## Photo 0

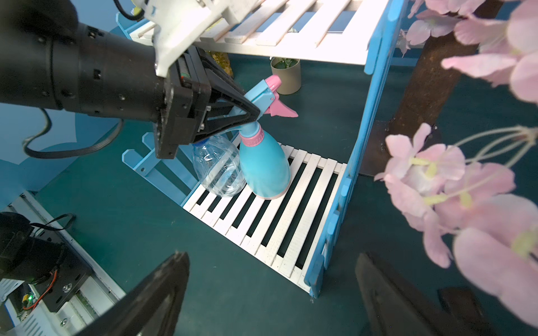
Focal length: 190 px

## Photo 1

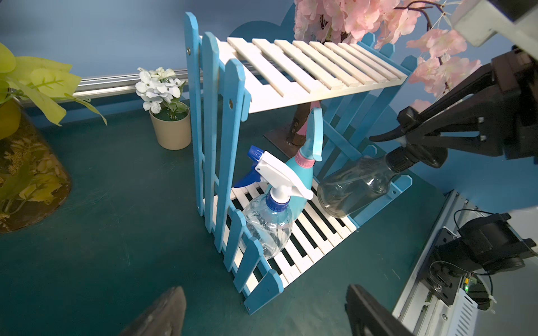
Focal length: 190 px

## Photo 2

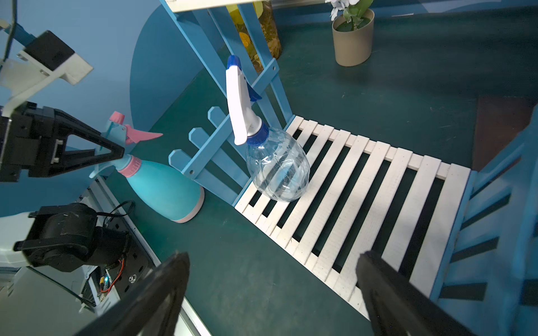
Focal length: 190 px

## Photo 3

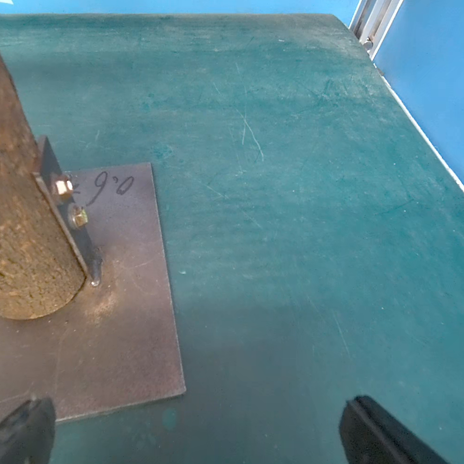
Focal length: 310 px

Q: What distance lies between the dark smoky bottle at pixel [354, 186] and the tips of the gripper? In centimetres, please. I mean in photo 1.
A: approximately 27.1 centimeters
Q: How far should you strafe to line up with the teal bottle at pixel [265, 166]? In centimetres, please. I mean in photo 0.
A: left 0.6 centimeters
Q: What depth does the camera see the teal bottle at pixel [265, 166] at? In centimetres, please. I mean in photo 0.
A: approximately 30.7 centimeters
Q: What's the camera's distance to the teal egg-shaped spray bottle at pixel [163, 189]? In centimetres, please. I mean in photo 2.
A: approximately 33.2 centimeters
